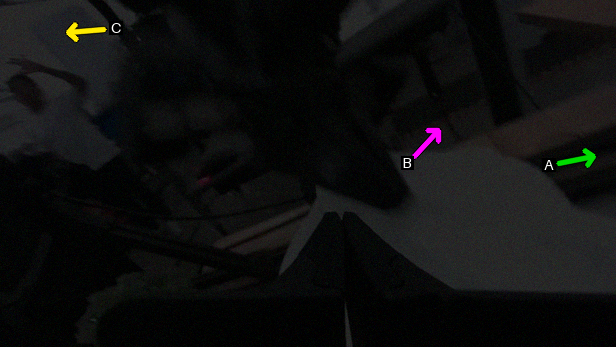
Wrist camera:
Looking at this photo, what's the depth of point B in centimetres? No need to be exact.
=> 194 cm.
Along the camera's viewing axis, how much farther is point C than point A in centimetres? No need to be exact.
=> 175 cm.
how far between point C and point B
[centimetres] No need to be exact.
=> 252 cm.
